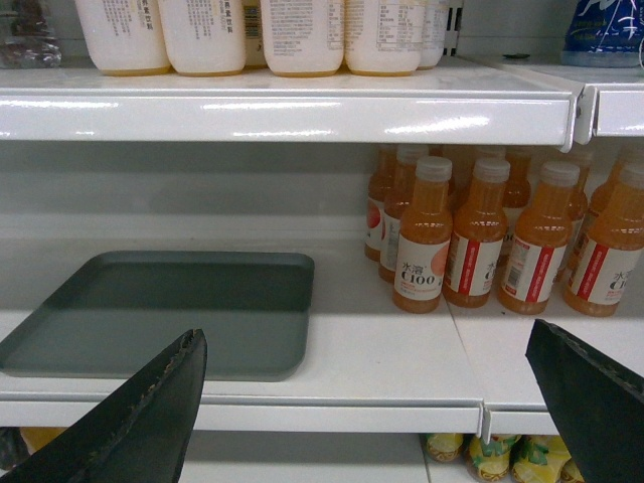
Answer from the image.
Query: Less than 20 centimetres between the lens and the spot at pixel x=422, y=192? Answer yes or no.
Result: no
Query: Report the depth difference of the spot at pixel x=325, y=278 with respect to the spot at pixel x=382, y=425. Answer in centimeters. Roughly is fine.
Result: 19 centimetres farther.
Query: Depth of the spot at pixel x=488, y=239 from the viewer in centimeters? Roughly is fine.
Result: 49 centimetres.
Query: the depth at the spot at pixel x=439, y=168 in centimeters? Roughly is fine.
Result: Estimated at 46 centimetres.
Query: How far into the scene is the spot at pixel x=294, y=84, counting from the camera in centimeters? Roughly is fine.
Result: It's about 29 centimetres away.
Query: Work out how far the spot at pixel x=488, y=239 is from the spot at pixel x=325, y=278. Answer in centimeters. Roughly is fine.
Result: Around 23 centimetres, point to point.
Query: What distance separates the spot at pixel x=219, y=20 from the camera in centimeters? Roughly is fine.
Result: Looks like 31 centimetres.
Query: How far is the spot at pixel x=422, y=192 to the spot at pixel x=219, y=20 in centimeters? Roughly is fine.
Result: Roughly 27 centimetres.
